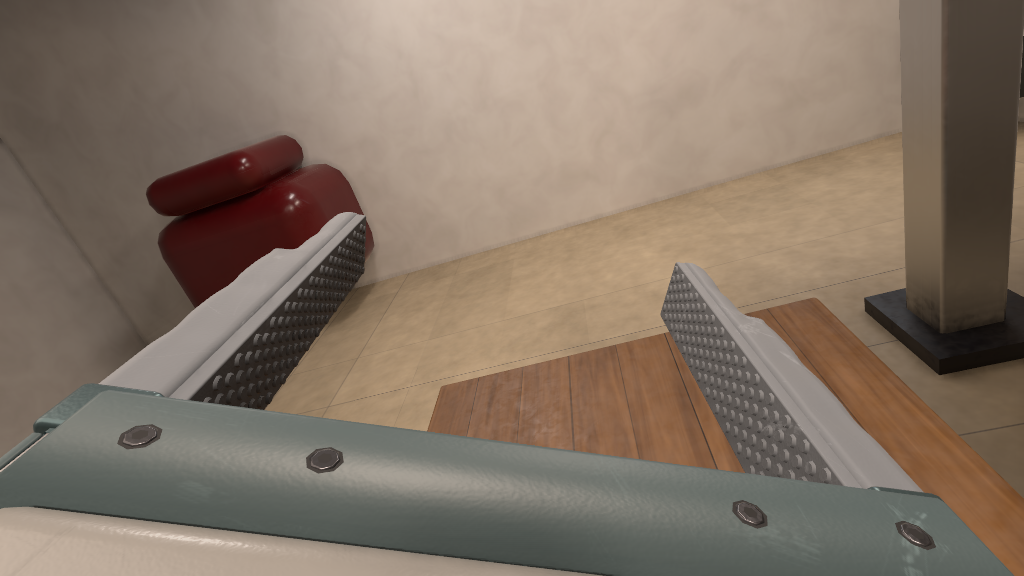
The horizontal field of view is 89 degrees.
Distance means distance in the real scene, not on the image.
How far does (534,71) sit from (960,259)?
351.1cm

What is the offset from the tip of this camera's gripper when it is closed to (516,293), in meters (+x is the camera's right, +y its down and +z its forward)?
(0.034, 0.053, 3.999)

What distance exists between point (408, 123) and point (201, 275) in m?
2.286

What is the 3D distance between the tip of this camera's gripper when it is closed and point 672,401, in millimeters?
1115

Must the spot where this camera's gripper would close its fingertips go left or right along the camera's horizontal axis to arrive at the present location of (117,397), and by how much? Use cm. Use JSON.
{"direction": "left", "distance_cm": 5.9}

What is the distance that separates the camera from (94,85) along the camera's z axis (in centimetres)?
494.9

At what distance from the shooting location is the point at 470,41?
4575 mm

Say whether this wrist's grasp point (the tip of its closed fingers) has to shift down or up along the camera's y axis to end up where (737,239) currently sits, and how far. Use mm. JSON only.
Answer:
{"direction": "up", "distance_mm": 344}

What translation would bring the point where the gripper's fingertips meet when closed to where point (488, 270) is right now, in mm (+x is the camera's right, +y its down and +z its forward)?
(-221, -154, 4666)

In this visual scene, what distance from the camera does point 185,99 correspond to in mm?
4949

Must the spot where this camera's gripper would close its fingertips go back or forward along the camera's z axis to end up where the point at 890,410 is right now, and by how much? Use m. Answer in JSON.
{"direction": "forward", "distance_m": 0.799}

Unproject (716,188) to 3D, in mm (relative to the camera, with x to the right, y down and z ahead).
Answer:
(1902, -925, 4877)

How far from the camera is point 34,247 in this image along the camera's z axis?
5.270 metres

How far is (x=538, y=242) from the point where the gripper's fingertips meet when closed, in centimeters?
493.8

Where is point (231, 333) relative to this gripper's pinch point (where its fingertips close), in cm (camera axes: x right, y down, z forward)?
(-6.3, 1.8, -9.5)

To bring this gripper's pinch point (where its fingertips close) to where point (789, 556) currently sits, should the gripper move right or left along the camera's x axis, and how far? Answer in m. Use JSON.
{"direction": "right", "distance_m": 0.033}

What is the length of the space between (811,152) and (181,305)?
6726mm

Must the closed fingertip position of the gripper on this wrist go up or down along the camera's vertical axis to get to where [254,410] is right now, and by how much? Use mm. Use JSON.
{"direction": "down", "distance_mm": 26}

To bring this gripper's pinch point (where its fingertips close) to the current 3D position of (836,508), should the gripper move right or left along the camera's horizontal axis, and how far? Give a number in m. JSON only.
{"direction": "right", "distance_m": 0.045}

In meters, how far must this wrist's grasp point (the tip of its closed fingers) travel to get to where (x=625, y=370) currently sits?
1.237
